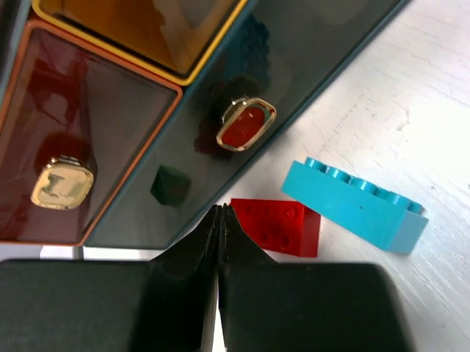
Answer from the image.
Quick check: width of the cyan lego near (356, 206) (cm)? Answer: Maybe 2.4 cm.
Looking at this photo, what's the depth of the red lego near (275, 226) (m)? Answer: Roughly 0.175 m.
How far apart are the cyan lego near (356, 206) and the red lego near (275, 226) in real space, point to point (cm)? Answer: Approximately 5.8 cm.
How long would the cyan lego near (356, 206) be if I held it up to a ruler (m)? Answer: Estimated 0.068 m.
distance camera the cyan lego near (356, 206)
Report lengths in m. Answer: It's roughly 0.128 m from the lens.
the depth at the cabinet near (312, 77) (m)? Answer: Close to 0.180 m.
